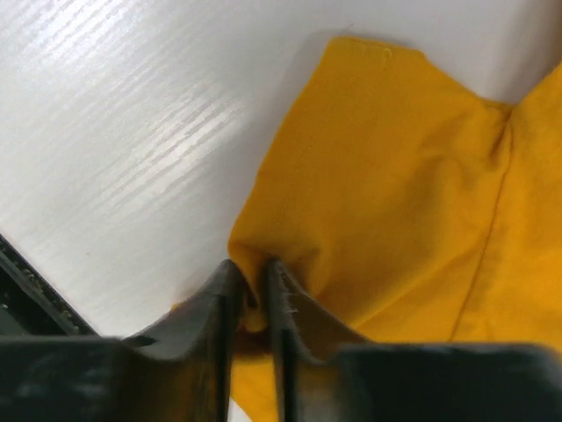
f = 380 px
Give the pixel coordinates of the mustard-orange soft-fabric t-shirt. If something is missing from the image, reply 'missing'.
[417, 202]
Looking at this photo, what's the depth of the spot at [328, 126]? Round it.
~5 inches
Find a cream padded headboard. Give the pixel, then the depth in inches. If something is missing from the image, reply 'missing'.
missing
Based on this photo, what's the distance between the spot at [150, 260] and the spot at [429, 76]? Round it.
~5 inches
